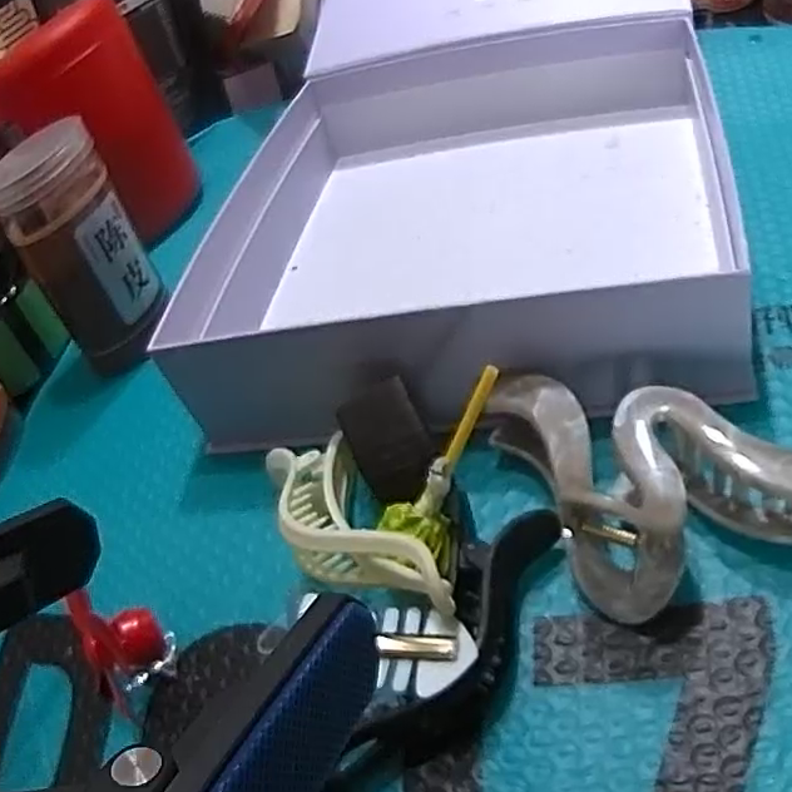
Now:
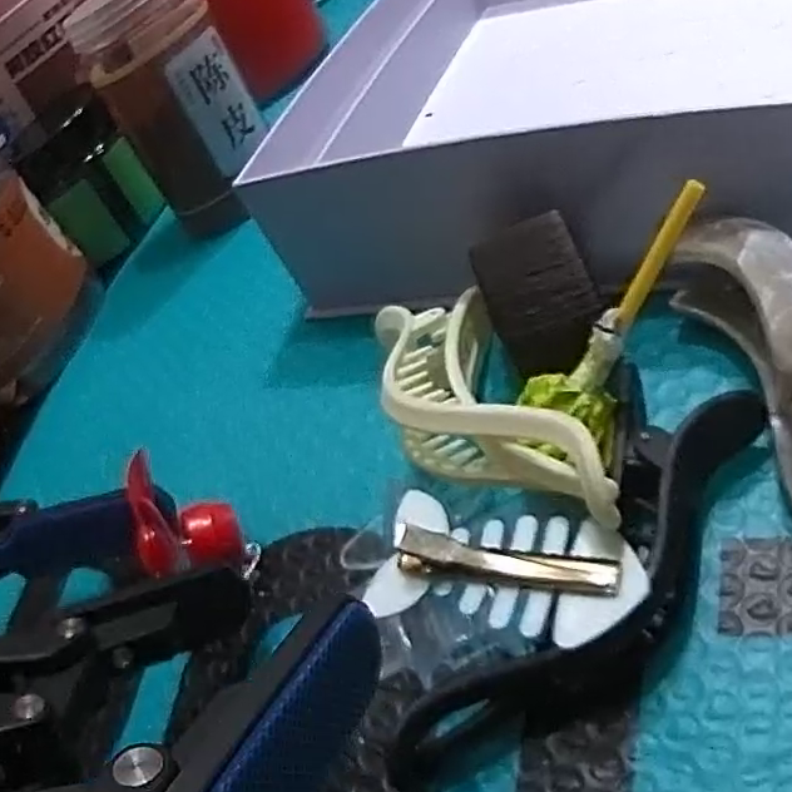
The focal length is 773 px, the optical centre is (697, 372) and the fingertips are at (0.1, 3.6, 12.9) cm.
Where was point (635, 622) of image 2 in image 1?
[471, 678]
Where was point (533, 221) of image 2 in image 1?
[382, 385]
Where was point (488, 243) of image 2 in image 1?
[349, 403]
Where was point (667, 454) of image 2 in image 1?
[486, 560]
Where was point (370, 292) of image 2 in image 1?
[258, 432]
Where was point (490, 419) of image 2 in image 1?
[359, 540]
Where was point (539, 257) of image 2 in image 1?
[388, 415]
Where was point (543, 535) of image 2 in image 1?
[403, 621]
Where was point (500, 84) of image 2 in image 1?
[352, 241]
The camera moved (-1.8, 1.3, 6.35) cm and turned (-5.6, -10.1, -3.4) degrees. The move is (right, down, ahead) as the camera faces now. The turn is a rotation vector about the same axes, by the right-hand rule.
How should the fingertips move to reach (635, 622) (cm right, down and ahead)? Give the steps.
Match in image 1: (471, 678)
Lens distortion: too large to triangulate
Depth by eye ≈ 13.7 cm
Right of the camera ≈ -1.1 cm
Down from the camera ≈ 4.6 cm
Offset = (right, down, depth) - fingertips = (-1.1, 4.6, 13.7) - (0.1, 3.6, 12.9) = (-1.2, 1.0, 0.8) cm
Would the fingertips close on that exact spot? maybe
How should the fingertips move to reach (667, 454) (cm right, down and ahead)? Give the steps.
Match in image 1: (486, 560)
Lens distortion: too large to triangulate
Depth by eye ≈ 15.8 cm
Right of the camera = (x - centre x) · depth / focal length = (667 - 697) · 15.8 / 773 = -0.6 cm
Down from the camera = (y - centre y) · depth / focal length = (454 - 372) · 15.8 / 773 = 1.7 cm
Offset = (right, down, depth) - fingertips = (-0.6, 1.7, 15.8) - (0.1, 3.6, 12.9) = (-0.7, -1.9, 2.9) cm
Would the fingertips close on that exact spot? no
